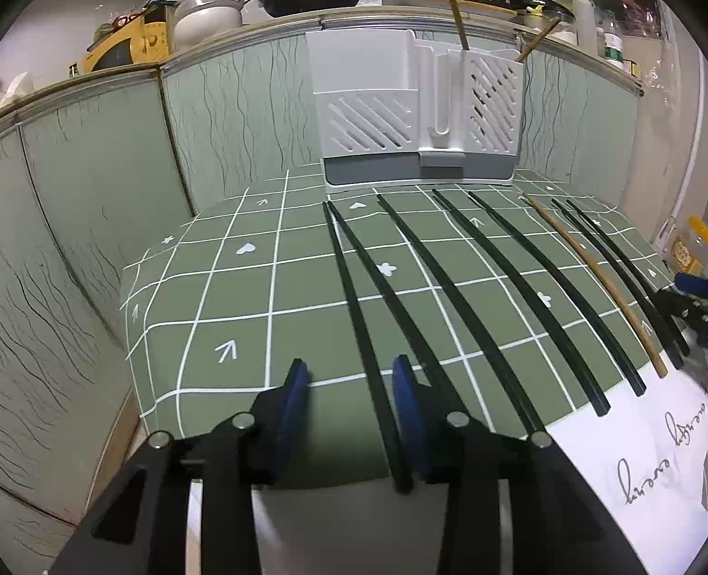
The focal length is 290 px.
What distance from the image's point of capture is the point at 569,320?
14.2cm

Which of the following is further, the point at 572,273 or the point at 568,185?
the point at 568,185

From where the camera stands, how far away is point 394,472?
9.2 centimetres

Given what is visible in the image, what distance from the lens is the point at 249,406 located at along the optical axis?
115mm

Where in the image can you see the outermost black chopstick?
[362, 329]

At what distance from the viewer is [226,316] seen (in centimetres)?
15.9

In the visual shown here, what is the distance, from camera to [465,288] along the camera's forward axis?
0.553 ft

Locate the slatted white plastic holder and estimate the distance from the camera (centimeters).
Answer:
[414,106], 24.3 centimeters

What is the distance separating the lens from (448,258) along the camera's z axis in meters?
0.192

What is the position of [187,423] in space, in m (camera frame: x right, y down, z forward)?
(-0.078, 0.063, 0.107)

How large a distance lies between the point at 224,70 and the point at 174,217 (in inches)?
16.80

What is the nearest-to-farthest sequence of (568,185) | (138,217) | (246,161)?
(568,185), (138,217), (246,161)

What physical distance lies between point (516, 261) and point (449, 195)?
0.390 feet

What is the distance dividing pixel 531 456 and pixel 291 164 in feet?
2.389

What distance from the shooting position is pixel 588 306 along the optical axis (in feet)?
0.488

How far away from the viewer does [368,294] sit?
16.9 centimetres

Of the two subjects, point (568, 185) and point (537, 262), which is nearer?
point (537, 262)

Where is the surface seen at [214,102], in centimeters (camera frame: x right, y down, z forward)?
(-34.5, -46.9, 54.5)

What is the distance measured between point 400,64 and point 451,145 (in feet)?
0.355
